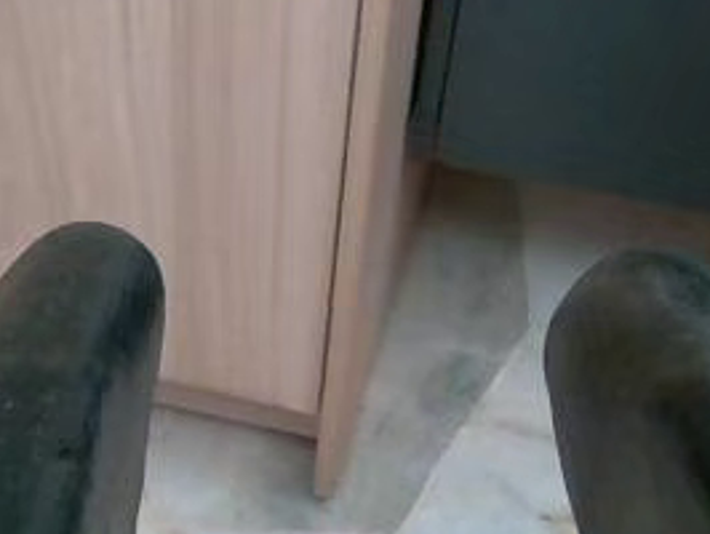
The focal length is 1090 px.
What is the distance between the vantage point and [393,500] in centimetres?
83.6

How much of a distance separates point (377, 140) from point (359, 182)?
0.091ft

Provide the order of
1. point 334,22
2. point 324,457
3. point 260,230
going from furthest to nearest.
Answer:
1. point 324,457
2. point 260,230
3. point 334,22

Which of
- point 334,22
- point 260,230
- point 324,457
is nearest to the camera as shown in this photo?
point 334,22

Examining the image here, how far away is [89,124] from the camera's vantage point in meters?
0.665

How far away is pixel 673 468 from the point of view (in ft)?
0.255

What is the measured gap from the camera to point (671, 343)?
3.44 inches

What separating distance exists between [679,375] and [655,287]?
0.68 inches

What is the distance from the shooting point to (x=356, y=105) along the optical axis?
62.2 centimetres

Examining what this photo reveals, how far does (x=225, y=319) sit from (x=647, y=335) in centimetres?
66.2

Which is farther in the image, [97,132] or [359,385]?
[359,385]

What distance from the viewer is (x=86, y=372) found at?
0.077m

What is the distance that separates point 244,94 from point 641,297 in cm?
55.2

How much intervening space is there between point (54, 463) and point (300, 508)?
0.773 m

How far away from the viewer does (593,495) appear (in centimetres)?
9.9

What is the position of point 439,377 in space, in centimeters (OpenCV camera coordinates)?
(7.1, 9.5, 94.6)

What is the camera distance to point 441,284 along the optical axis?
1045 mm

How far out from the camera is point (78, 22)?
0.623m

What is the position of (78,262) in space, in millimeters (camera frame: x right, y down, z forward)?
(-25, 0, 97)

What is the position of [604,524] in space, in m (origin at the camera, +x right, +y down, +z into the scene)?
(0.022, 0.022, 0.096)

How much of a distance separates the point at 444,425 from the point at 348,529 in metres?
0.138

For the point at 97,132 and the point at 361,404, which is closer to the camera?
the point at 97,132
